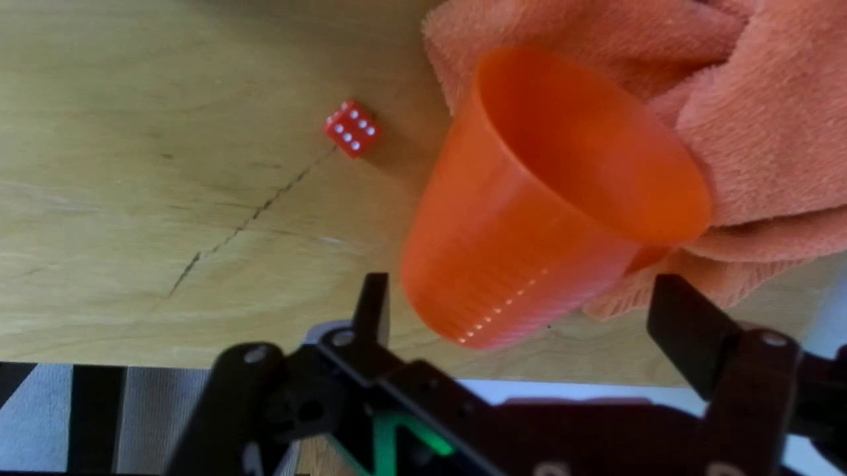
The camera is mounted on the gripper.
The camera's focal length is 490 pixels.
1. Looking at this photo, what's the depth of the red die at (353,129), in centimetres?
Around 16.9 cm
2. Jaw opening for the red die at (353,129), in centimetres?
Around 1.7 cm
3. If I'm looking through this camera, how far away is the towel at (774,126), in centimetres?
Around 13.7 cm
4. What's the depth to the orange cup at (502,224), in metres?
Around 0.123 m
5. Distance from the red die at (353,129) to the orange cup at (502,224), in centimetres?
Around 7.3 cm
